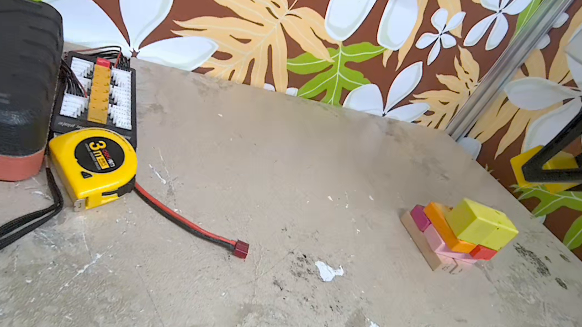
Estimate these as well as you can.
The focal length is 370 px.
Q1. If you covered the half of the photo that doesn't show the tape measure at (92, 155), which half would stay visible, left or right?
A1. left

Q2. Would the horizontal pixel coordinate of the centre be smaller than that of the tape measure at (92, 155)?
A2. no

